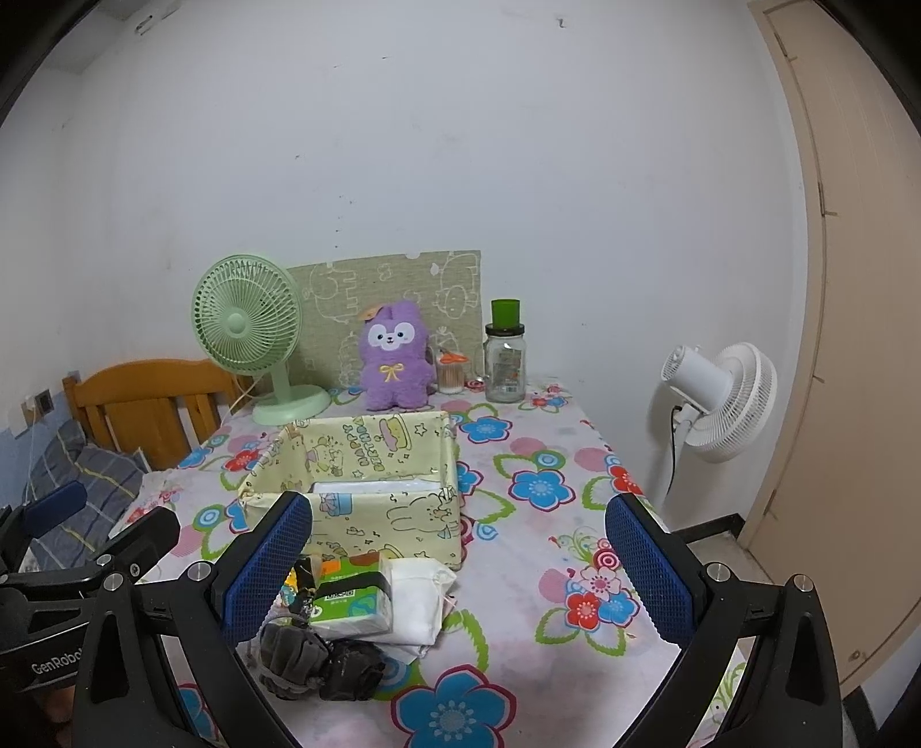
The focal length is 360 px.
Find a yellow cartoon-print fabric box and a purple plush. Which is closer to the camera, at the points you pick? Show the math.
Yellow cartoon-print fabric box: pixel (407, 445), depth ≈ 40.5 cm
Purple plush: pixel (398, 375), depth ≈ 63.2 cm
Depths: 40.5 < 63.2
Answer: yellow cartoon-print fabric box
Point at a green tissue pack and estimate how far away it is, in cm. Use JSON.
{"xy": [353, 603], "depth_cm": 20.3}
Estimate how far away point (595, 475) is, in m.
0.43
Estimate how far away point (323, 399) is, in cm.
68.5
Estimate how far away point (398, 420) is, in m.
0.40
